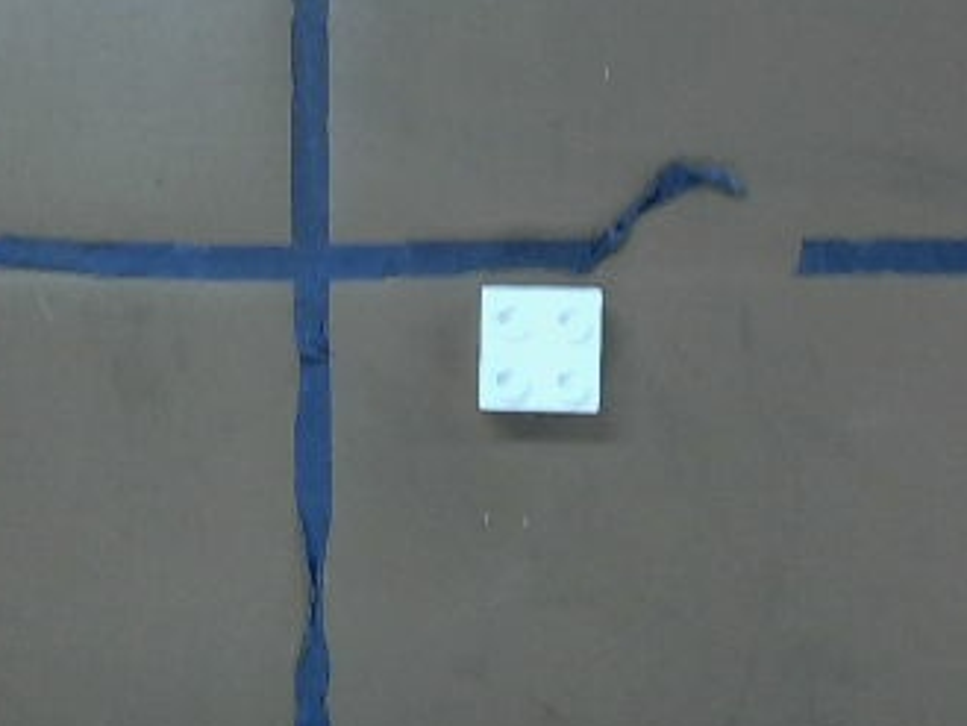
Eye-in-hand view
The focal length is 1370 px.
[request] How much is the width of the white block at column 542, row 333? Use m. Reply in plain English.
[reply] The breadth of the white block at column 542, row 333 is about 0.031m.
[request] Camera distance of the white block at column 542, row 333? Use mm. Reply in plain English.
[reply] The white block at column 542, row 333 sits 355mm from the camera.
